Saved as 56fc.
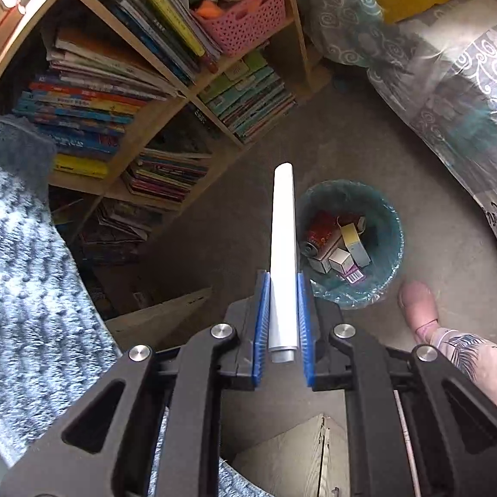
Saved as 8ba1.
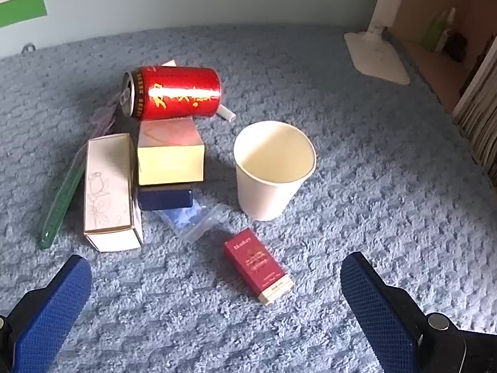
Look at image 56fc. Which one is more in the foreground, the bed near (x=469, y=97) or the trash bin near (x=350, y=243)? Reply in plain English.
Looks like the bed.
